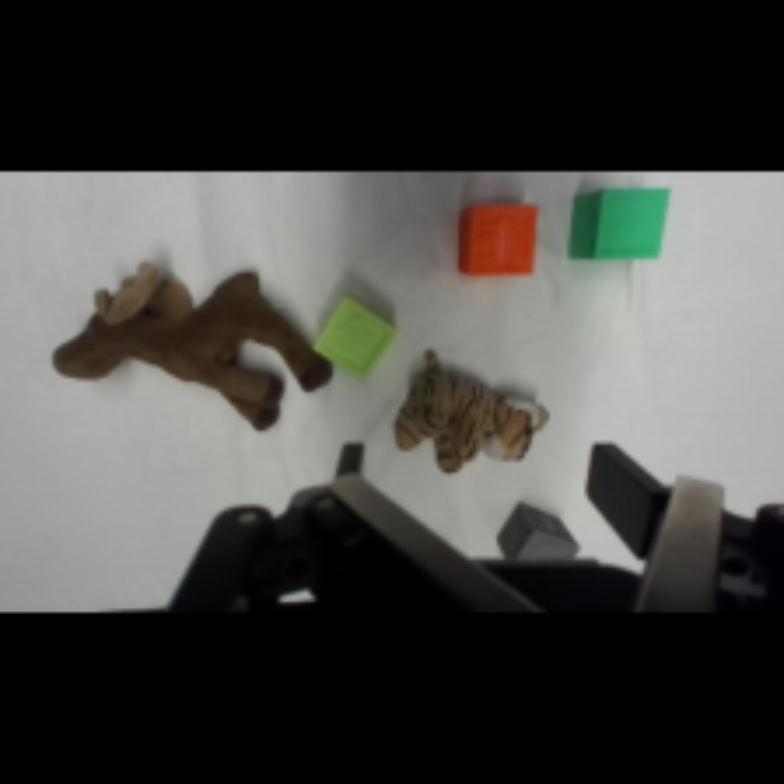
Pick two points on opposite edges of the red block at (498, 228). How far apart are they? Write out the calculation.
Actual size ≈ 5.4 cm
Endpoints: (498, 204), (498, 274)
Size in the image = 274 − 204 = 70 px
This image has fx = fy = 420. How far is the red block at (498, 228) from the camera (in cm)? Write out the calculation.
Depth = focal length × actual size / size in the image = 420 × 5.4 / 70 = 32.4 cm
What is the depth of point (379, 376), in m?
0.43
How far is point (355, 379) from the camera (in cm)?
42.6
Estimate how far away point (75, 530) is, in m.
0.46
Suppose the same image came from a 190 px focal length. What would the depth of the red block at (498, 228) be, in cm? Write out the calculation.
Depth = focal length × actual size / size in the image = 190 × 5.4 / 70 = 14.7 cm
